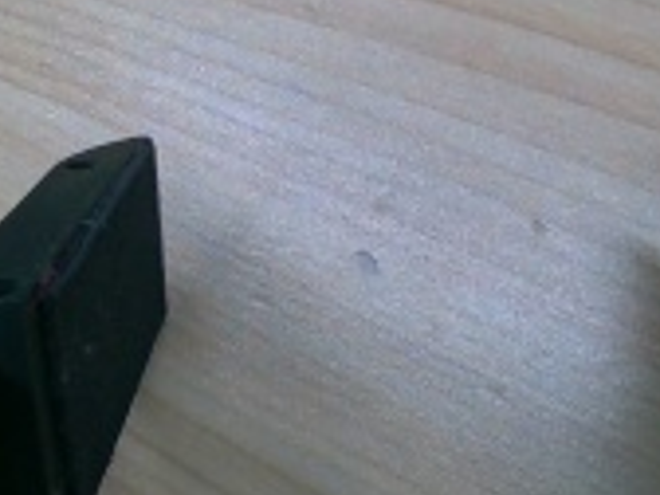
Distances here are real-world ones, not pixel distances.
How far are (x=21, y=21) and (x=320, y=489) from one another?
0.261 ft

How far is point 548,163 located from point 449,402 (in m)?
0.04

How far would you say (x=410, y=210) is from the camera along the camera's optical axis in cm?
11.2

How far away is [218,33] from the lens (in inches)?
4.85

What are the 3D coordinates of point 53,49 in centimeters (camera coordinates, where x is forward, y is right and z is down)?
(12.3, -4.0, -2.9)

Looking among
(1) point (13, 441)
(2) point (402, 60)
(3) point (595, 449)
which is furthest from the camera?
(2) point (402, 60)

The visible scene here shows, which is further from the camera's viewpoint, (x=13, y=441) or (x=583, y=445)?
(x=583, y=445)

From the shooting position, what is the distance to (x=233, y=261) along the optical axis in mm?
110

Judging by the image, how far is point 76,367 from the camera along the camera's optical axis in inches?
2.77

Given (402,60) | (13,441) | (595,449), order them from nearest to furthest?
(13,441) < (595,449) < (402,60)

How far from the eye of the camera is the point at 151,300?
0.309 ft

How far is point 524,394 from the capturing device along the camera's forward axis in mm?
102

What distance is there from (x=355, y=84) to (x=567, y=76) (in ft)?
0.10

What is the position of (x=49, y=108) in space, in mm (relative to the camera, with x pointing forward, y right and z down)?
(119, -39, -20)

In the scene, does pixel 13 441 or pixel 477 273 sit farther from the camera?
pixel 477 273

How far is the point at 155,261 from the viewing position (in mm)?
92

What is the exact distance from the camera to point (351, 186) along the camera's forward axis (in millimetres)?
113

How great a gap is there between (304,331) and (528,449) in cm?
3.0

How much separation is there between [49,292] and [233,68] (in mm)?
63

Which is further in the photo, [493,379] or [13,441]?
[493,379]

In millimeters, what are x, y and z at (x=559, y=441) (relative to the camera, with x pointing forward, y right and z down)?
(100, 27, 22)

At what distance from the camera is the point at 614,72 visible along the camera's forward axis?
0.12 m

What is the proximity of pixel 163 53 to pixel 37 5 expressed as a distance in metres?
0.02
